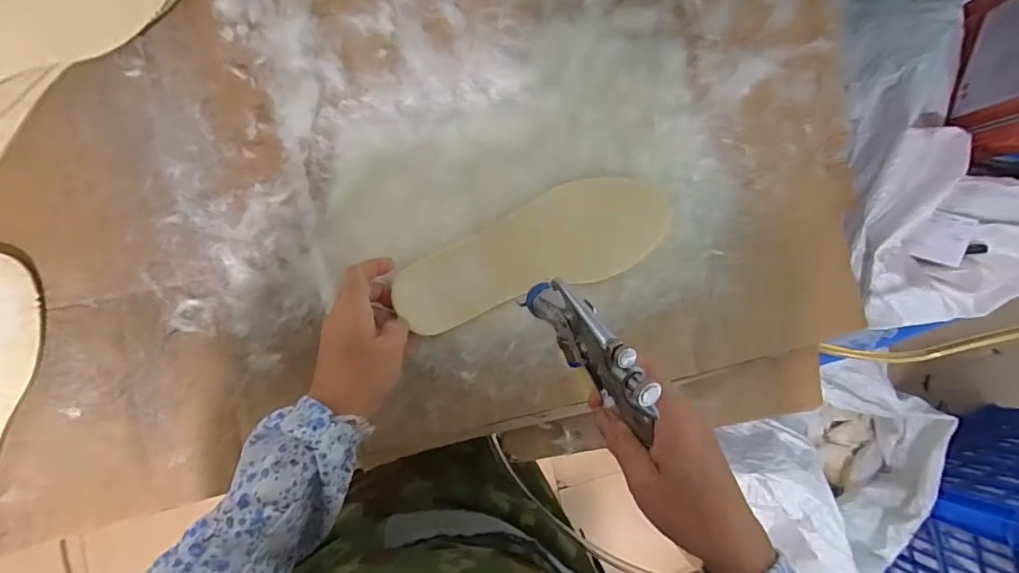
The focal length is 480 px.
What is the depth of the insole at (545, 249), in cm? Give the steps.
Endpoints: (390, 294), (669, 203)
True size ≈ 27.1 cm
Size in pixels = √((669 − 390)² + (294 − 203)²) = 293 px
Depth = focal length × true size ÷ size in pixels = 480 × 27.1 ÷ 293 = 44.4 cm
